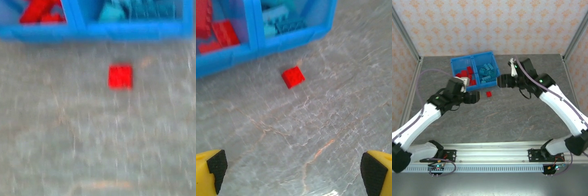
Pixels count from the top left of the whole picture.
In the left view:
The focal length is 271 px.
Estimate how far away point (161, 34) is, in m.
0.353
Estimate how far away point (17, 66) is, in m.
0.462
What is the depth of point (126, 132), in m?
0.371
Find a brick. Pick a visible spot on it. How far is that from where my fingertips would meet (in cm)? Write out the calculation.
Where the fingertips would meet: at (99, 163), depth ≈ 9.3 cm
Brick: at (120, 75), depth ≈ 38.1 cm
Ahead = object depth − fingertip depth = 38.1 − 9.3 = 28.8 cm
Right of the fingertips ≈ 3.1 cm
Down from the fingertips ≈ -1.6 cm
Straight-line distance = √(ahead² + right² + down²) = √(28.8² + 3.1² + (-1.6)²) = 29.0 cm
